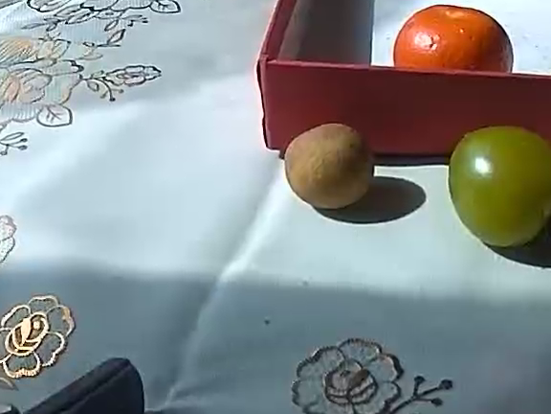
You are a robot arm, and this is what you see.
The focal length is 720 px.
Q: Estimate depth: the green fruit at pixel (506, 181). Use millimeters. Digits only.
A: 190
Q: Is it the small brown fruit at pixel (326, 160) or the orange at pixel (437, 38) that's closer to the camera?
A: small brown fruit
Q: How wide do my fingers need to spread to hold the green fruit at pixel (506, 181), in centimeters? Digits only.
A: 3.3
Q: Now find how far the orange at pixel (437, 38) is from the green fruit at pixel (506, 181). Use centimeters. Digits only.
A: 7.9
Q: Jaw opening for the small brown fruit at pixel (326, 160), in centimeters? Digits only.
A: 2.5
